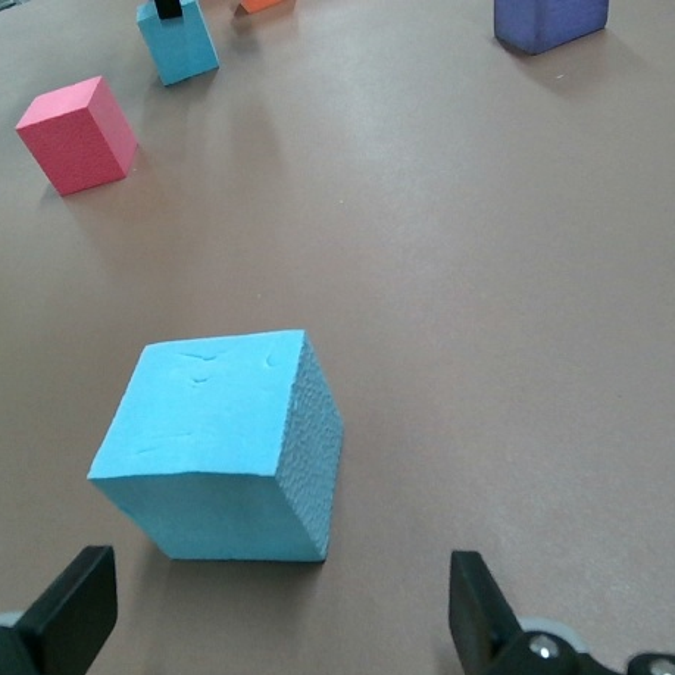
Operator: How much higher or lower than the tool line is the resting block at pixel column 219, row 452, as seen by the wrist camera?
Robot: up: 30 millimetres
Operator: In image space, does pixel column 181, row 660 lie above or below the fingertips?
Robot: below
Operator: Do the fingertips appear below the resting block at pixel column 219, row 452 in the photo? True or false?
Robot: true
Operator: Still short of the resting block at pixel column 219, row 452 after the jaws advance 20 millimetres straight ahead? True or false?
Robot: false
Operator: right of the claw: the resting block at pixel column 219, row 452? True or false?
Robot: false
